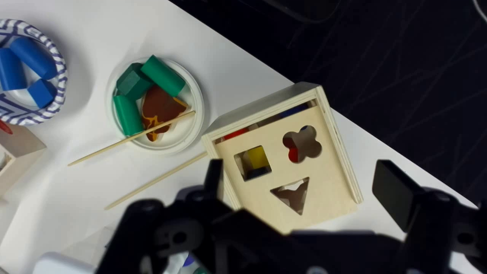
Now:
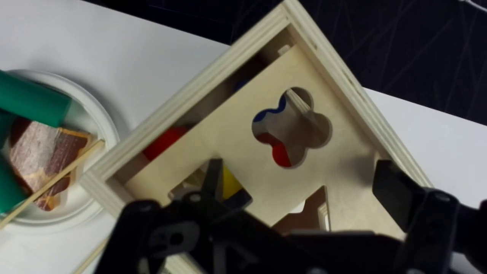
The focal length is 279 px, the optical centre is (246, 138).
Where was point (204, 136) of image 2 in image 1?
[259, 135]
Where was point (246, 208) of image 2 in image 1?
[267, 174]
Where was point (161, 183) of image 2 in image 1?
[232, 150]
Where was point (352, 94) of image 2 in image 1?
[334, 138]
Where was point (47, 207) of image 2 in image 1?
[151, 139]
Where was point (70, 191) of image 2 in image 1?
[165, 134]
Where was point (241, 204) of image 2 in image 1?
[262, 173]
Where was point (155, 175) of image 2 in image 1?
[232, 145]
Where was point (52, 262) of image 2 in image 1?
[141, 171]
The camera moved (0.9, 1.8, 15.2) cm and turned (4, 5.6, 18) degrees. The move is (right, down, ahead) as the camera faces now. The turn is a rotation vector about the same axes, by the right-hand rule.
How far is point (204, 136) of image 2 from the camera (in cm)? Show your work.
In image 1: (259, 135)
Lens distortion: small
Without the rotation = (259, 135) rotated by (-4, -5.6, -18) degrees = (234, 155)
Disparity in x = 234 - 204 = 30 px
Pixels from centre = 234 - 246 = -12 px
Depth = (focal length * move right - pixels from centre * move ahead) / disparity = (279 * 0.9 - (-12) * 15.2) / 30 = (251.1 - (-182.4)) / 30 = 433.5 / 30 = 14.4 cm
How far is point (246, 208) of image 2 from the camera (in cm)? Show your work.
In image 1: (267, 174)
Lens distortion: small
Without the rotation = (267, 174) rotated by (-4, -5.6, -18) degrees = (253, 189)
Disparity in y = 189 - 208 = -19 px
Pixels from centre = 189 - 138 = 51 px
Depth = (focal length * move down - pixels from centre * move ahead) / disparity = (279 * 1.8 - 51 * 15.2) / (-19) = (502.2 - 775.2) / (-19) = -273 / (-19) = 14.4 cm
